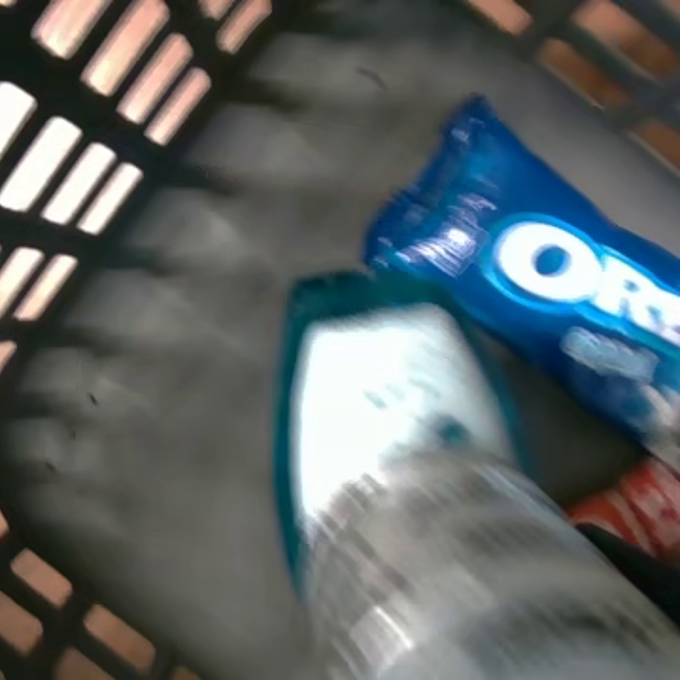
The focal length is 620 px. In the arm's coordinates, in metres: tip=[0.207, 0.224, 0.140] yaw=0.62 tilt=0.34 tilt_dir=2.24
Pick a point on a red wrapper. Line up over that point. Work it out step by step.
Red wrapper: pixel (654, 510)
Where the gripper would land: (264, 393)
Error right in the picture ≈ 0.134 m
Error up in the picture ≈ -0.036 m
Picture right, in the arm's axes = (cos(yaw), sin(yaw)) = (cos(0.62), sin(0.62)) = (0.814, 0.581)
Picture up, in the arm's axes = (-sin(yaw), cos(yaw)) = (-0.581, 0.814)
Move = error right × picture right + error up × picture up = 0.134 × (0.814, 0.581) + (-0.036) × (-0.581, 0.814) = (0.130, 0.049) m
Target = tip + move = (0.207, 0.224) + (0.130, 0.049) = (0.337, 0.273) m
Distance to move = √(0.130² + 0.049²) = 0.139 m
Already lined up (within 0.02 m)? 0.139 ≥ 0.02, so no
